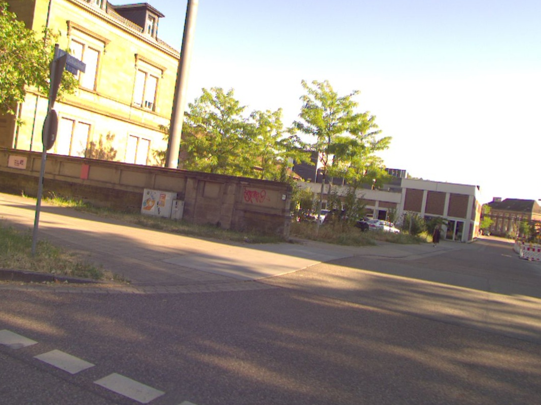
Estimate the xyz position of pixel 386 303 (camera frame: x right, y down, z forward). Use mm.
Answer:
(1759, 1493, 7968)

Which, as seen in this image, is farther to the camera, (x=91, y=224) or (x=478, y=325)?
(x=91, y=224)

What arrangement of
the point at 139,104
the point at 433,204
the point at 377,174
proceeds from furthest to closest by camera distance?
the point at 433,204, the point at 139,104, the point at 377,174

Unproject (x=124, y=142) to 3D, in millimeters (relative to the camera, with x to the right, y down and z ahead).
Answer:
(-8550, -3403, 28545)

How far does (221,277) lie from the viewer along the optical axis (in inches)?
329

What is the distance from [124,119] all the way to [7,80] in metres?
12.3

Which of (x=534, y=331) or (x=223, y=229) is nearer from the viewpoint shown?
(x=534, y=331)

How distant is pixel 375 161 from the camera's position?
2718 cm

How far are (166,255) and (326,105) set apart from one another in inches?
556

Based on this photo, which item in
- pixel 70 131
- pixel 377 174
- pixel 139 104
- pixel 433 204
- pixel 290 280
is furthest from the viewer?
pixel 433 204

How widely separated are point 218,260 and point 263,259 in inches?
42.3

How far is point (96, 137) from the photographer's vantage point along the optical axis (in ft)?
86.5

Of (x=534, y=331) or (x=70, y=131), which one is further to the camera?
(x=70, y=131)

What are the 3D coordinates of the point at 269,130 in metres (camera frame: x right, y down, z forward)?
(-0.11, -3.35, 24.37)

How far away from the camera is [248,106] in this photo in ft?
81.0

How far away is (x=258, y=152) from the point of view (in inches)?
1088

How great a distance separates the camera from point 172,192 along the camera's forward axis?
635 inches

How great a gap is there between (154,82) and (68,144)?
799cm

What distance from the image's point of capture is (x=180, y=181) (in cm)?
1630

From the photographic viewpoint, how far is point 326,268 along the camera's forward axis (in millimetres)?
10398

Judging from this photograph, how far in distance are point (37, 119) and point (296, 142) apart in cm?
1221

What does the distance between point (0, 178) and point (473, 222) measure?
5974cm

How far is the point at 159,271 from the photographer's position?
319 inches
